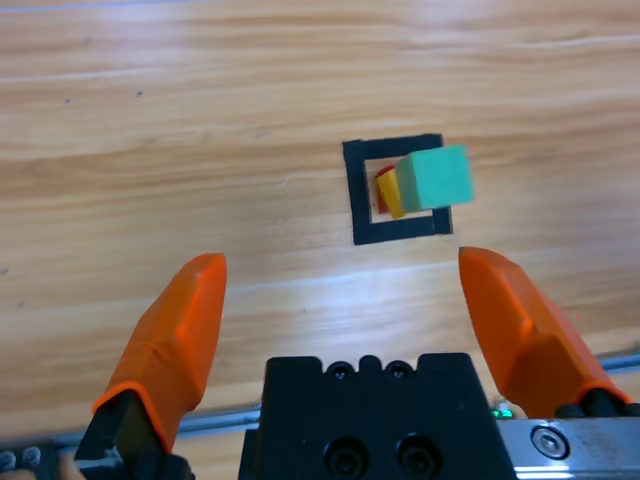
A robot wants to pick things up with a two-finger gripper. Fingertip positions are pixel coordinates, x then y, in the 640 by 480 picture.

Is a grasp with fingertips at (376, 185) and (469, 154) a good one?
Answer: Yes

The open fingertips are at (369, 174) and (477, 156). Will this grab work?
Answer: Yes

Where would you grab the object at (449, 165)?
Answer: [[404, 143], [450, 222]]

